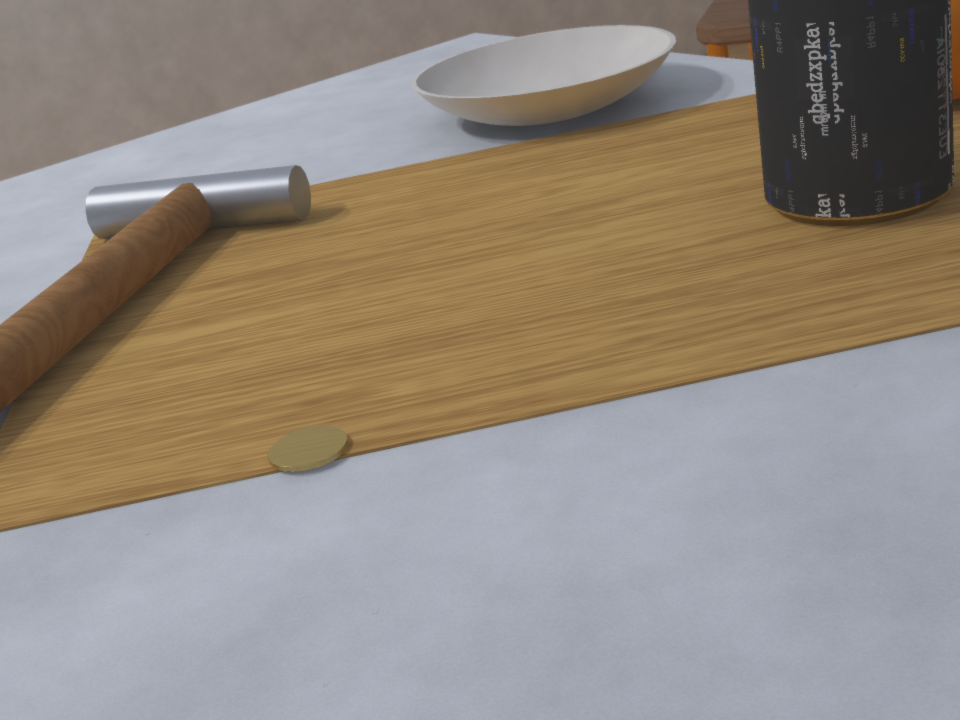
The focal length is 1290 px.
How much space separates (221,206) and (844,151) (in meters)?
0.297

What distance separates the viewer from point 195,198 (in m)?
0.621

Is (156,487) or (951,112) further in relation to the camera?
(951,112)

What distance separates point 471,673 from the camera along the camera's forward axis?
0.973 ft

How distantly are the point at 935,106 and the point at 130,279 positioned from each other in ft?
1.093

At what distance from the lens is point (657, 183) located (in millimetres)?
588

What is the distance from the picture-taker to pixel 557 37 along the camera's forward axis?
0.797m

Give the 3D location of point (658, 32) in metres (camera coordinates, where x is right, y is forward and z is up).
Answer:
(0.103, 0.748, 0.189)

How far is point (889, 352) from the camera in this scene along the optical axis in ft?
1.322

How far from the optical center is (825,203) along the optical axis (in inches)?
19.55

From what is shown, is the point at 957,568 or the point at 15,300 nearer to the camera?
the point at 957,568

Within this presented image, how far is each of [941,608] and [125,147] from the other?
68.0 centimetres

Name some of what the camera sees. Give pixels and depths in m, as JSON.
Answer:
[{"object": "coin", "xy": [308, 448], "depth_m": 0.406}, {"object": "hammer", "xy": [137, 255], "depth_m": 0.563}]

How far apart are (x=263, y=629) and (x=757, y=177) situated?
1.104ft

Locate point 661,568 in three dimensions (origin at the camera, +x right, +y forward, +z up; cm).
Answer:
(4.5, 32.1, -5.2)

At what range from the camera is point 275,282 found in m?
0.557

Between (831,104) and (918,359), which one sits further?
(831,104)

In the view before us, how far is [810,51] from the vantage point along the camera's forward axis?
18.63 inches
